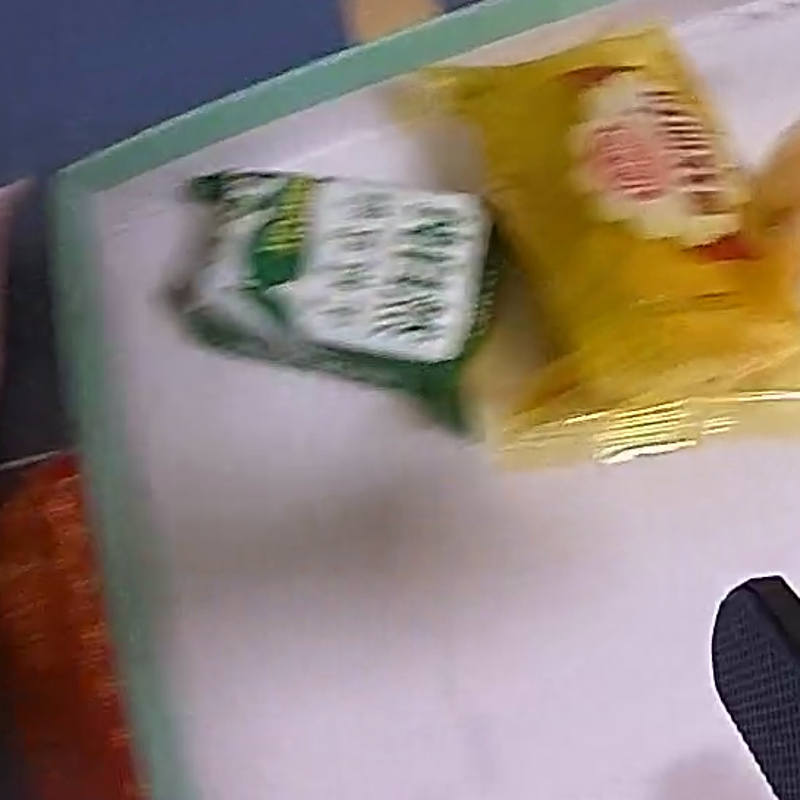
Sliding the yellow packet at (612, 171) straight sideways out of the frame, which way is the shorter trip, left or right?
right
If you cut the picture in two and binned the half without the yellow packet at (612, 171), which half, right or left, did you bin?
left
